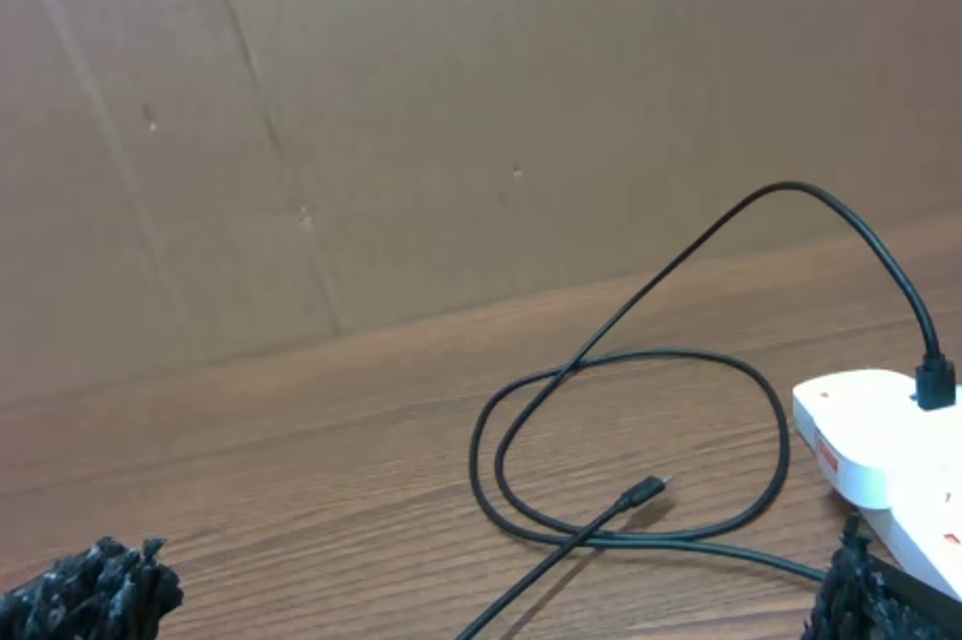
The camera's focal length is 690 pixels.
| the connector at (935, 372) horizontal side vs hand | right |
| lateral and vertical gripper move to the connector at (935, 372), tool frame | 0.183 metres right, then 0.062 metres down |
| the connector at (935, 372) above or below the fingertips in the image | above |
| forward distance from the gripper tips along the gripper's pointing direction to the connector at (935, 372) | 0.178 metres |
